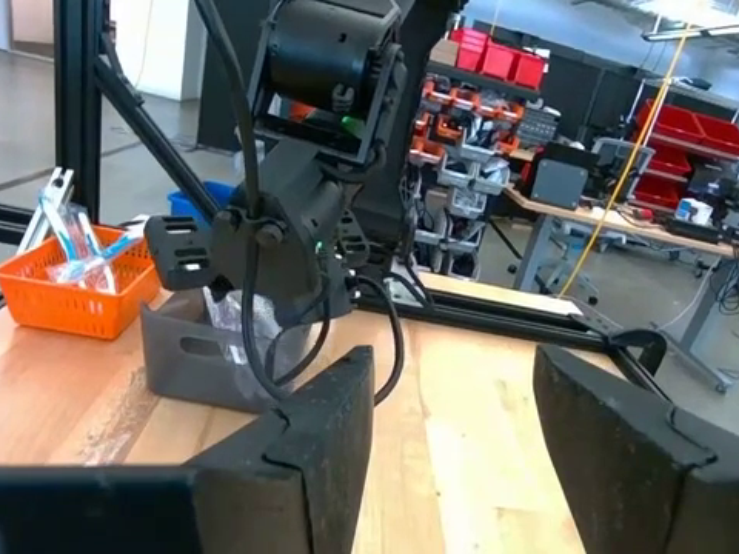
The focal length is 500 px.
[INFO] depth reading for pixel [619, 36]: 4.65m.
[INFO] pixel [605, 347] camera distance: 0.69m.
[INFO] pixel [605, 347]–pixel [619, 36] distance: 5.10m.
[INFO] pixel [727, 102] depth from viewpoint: 4.59m.
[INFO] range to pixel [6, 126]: 3.88m.
